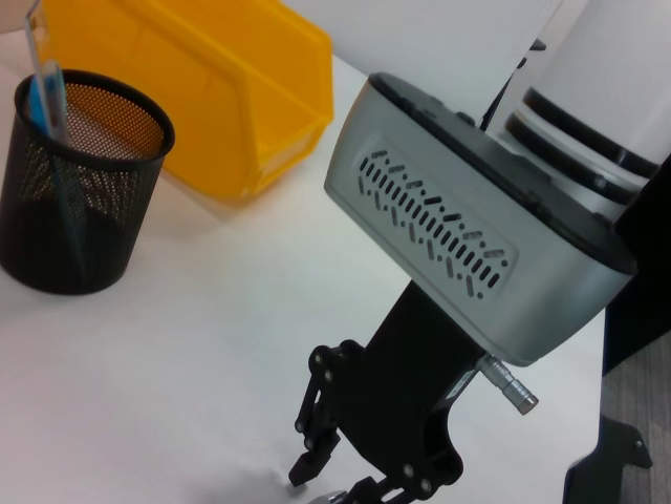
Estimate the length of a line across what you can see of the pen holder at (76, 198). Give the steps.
True size ≈ 12.8 cm
Edges: (69, 293), (100, 75)
Apparent size = √((100 - 69)² + (293 - 75)²) = 220 px
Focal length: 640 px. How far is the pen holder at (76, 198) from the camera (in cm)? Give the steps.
Depth = focal length · true size / apparent size = 640 · 12.8 / 220 = 37.2 cm
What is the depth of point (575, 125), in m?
0.194
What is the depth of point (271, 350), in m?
0.419
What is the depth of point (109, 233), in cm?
36.6
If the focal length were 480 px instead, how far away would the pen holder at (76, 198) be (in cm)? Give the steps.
Depth = focal length · true size / apparent size = 480 · 12.8 / 220 = 27.9 cm
